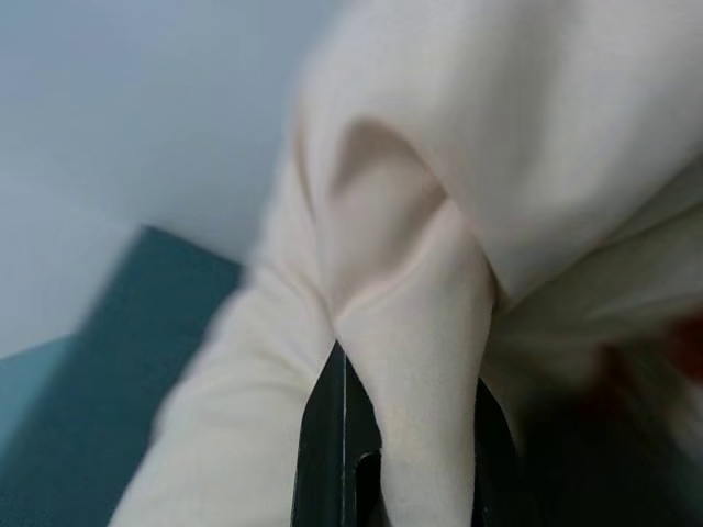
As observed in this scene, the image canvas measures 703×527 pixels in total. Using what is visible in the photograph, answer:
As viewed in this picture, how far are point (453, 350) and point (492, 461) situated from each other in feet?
0.053

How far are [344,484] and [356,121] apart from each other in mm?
55

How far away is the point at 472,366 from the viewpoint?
6.8 cm

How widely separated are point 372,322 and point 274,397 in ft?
0.211

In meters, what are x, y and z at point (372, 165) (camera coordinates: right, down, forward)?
(0.003, -0.015, 0.074)

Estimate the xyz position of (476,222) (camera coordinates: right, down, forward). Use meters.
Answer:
(0.019, -0.006, 0.069)

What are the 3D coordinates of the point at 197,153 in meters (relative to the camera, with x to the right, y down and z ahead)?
(-0.300, -0.203, 0.858)

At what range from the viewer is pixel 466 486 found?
6.2 centimetres

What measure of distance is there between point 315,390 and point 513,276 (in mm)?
38

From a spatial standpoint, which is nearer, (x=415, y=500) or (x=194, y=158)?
(x=415, y=500)

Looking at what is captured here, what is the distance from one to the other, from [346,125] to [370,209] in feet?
0.047

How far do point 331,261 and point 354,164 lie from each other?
0.69 inches

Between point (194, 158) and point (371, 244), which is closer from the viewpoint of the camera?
point (371, 244)

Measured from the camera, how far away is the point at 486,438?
65 mm

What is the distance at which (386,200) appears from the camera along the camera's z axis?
7.3cm

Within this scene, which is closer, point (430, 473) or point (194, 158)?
point (430, 473)

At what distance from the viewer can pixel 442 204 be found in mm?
71

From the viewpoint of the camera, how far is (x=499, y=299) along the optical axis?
0.075 m

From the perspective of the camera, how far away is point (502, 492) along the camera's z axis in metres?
0.060

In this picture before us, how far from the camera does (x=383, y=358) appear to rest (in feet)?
0.229

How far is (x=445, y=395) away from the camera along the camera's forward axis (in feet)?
0.216
